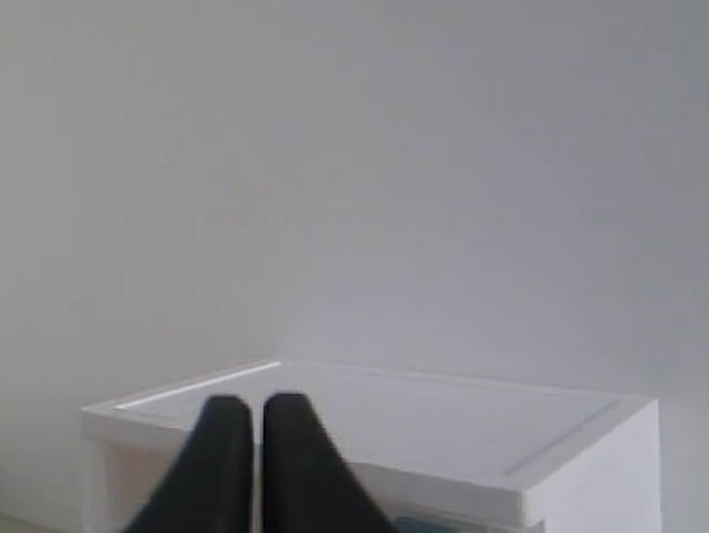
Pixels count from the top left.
Is the surface at (543, 143) more remote from the camera than the surface at (2, 132)?
Nope
Tell me the distance from the viewpoint to the surface at (94, 224). Roughly is fine. Tell me briefly.
The depth of the surface at (94, 224) is 955 mm.
Say whether the surface at (26, 519) sits closer to the lens than the surface at (419, 185) does.
Nope
Estimate depth: the surface at (332, 172). Roughly is fine. Tell me briefly.
The range from the camera to the surface at (332, 172) is 791 mm.
Distance, the surface at (332, 172) to the surface at (6, 219)? Roughly is fine. Tell me briefly.
The distance of the surface at (332, 172) from the surface at (6, 219) is about 464 mm.
depth from camera for the surface at (6, 219)
Roughly is fine. Tell me briefly.
From the viewpoint of this photo, the surface at (6, 219) is 1031 mm away.
